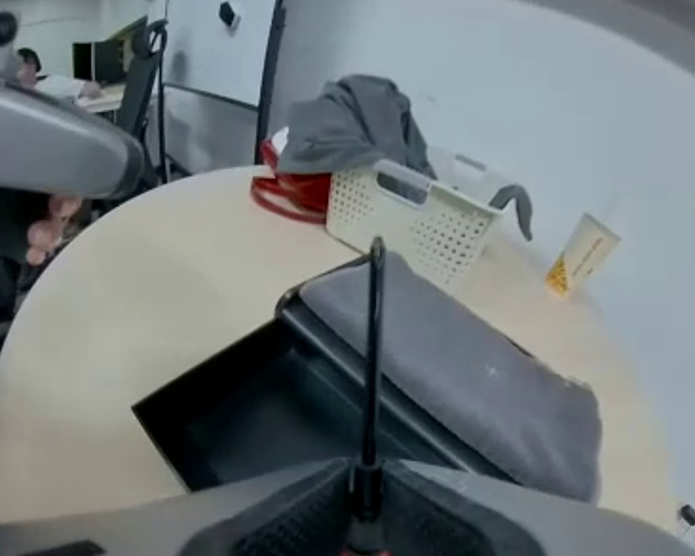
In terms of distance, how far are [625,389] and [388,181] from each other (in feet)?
1.62

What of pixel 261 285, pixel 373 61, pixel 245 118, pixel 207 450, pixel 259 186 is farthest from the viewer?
pixel 245 118

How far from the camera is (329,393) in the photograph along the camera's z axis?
23.1cm

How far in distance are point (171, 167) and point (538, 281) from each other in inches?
109.15

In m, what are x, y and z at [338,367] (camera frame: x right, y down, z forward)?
(-0.006, 0.061, 0.189)

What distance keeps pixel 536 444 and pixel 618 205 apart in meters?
0.71

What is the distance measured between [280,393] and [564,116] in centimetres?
83.4

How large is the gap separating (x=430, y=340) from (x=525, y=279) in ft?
1.35

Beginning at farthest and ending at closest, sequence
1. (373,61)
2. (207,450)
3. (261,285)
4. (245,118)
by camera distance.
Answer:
1. (245,118)
2. (373,61)
3. (261,285)
4. (207,450)

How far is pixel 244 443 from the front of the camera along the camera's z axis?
7.32 inches

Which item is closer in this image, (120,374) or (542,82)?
(120,374)

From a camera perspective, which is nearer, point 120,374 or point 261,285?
point 120,374

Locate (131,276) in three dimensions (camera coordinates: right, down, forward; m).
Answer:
(-0.262, -0.010, 0.309)

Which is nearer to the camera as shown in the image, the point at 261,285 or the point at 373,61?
the point at 261,285

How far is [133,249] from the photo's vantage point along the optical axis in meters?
0.35

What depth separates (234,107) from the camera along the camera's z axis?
1.42m

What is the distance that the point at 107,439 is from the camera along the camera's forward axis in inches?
6.40

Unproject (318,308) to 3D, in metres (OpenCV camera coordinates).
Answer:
(-0.021, 0.022, 0.205)

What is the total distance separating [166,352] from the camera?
24.0cm

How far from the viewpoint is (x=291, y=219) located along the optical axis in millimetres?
483

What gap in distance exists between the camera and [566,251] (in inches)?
18.33

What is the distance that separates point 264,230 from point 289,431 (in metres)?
0.32

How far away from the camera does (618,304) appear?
1.867 feet
